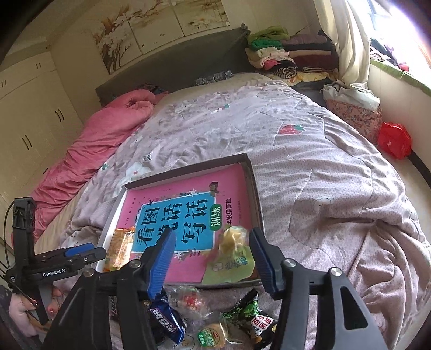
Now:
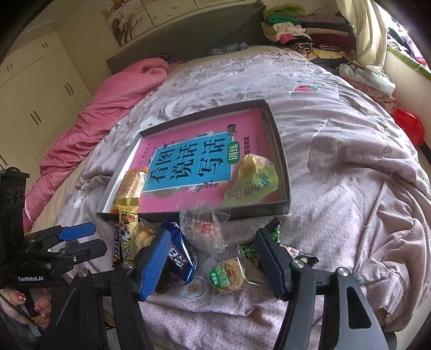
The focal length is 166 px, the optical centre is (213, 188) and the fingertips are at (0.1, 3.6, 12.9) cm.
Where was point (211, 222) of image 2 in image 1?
[195, 296]
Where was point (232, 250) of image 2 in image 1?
[216, 314]
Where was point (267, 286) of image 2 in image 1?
[247, 342]
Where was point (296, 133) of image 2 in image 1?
[278, 194]
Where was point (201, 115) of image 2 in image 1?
[184, 170]
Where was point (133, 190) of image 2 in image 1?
[123, 252]
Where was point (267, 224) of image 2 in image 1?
[247, 294]
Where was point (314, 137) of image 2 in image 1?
[296, 200]
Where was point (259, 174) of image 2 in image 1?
[238, 252]
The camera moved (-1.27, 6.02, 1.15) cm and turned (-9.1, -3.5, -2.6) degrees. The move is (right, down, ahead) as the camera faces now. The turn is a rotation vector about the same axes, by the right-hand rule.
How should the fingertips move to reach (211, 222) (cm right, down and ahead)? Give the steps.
In image 1: (195, 296)
Lens distortion: too large to triangulate
Estimated depth ≈ 15.5 cm
Right of the camera = (x - centre x) × depth / focal length = (211 - 213) × 15.5 / 166 = -0.2 cm
Down from the camera = (y - centre y) × depth / focal length = (222 - 188) × 15.5 / 166 = 3.2 cm
Offset = (right, down, depth) - fingertips = (-0.2, 3.2, 15.5) - (0.1, 3.6, 12.9) = (-0.3, -0.4, 2.6) cm
Between the fingers? no
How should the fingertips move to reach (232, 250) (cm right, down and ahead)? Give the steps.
In image 1: (216, 314)
Lens distortion: too large to triangulate
Estimated depth ≈ 16.8 cm
Right of the camera ≈ 2.0 cm
Down from the camera ≈ 6.6 cm
Offset = (right, down, depth) - fingertips = (2.0, 6.6, 16.8) - (0.1, 3.6, 12.9) = (1.9, 3.0, 3.9) cm
Between the fingers? no
